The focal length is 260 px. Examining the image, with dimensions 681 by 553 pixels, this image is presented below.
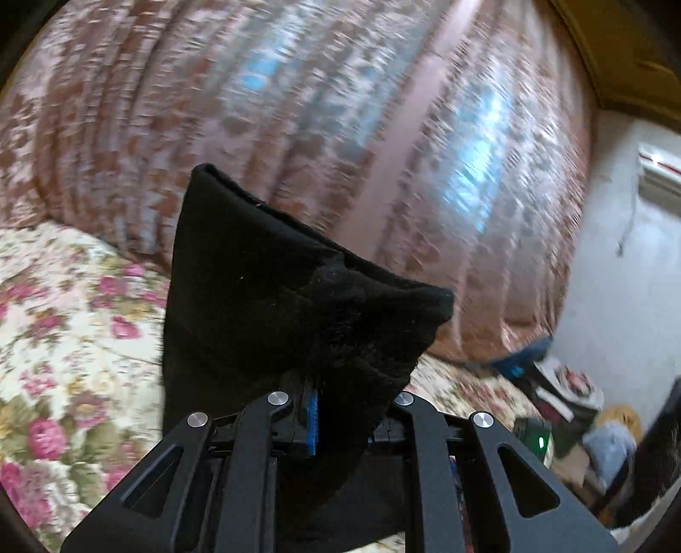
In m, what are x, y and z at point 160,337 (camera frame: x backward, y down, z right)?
(-0.346, 0.087, -0.292)

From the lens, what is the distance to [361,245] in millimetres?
610

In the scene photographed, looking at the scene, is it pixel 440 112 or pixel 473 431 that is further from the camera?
pixel 440 112

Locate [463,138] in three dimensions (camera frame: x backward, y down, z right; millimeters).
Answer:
(-566, -387, 325)

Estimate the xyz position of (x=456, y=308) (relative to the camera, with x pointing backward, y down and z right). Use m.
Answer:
(-0.755, 0.074, 0.354)

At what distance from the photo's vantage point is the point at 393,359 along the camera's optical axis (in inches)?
3.27

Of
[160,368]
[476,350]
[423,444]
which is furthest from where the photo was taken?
[476,350]

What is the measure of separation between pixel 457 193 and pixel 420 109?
0.245 metres

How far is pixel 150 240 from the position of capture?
0.466 meters

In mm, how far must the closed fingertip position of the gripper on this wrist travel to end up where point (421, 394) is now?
551

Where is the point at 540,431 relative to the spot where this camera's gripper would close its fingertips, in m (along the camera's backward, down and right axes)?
(-0.031, 0.102, 0.185)

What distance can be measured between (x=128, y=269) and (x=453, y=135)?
847mm

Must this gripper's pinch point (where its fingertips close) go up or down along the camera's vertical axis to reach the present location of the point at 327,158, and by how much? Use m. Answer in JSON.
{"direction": "up", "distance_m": 0.298}

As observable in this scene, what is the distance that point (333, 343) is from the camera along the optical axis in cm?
9.1

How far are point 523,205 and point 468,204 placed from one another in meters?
0.224

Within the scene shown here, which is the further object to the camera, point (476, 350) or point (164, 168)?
point (476, 350)

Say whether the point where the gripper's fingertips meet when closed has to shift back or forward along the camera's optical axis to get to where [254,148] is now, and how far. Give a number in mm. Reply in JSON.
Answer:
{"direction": "forward", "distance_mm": 331}

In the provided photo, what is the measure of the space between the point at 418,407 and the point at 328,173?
53.0 cm

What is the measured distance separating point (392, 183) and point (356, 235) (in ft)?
0.490

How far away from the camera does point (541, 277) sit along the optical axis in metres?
0.781

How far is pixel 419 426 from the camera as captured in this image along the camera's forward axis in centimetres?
6.7

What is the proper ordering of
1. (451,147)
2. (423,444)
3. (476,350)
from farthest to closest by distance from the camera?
(476,350) > (451,147) > (423,444)

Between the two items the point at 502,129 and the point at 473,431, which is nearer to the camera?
the point at 473,431

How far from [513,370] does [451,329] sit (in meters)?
0.490

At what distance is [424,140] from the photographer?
21.38 inches

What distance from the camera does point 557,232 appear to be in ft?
2.602

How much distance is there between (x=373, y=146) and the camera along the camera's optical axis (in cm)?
53.9
